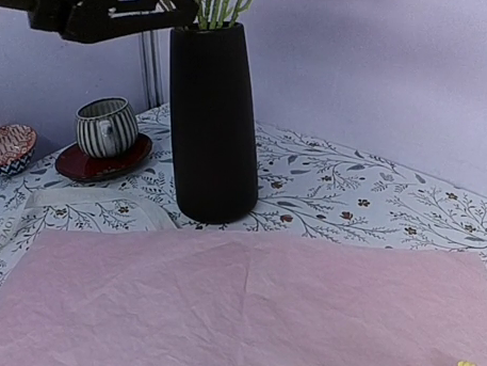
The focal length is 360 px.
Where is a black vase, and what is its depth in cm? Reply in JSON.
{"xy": [211, 92], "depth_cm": 32.5}
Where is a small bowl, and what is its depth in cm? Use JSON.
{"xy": [4, 150], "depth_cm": 54.1}
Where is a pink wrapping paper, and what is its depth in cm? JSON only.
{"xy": [246, 355], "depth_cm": 27.6}
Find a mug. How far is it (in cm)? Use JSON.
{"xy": [107, 123], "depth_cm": 47.4}
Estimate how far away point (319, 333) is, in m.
0.293
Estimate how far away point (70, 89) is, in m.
0.619
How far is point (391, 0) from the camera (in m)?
0.412
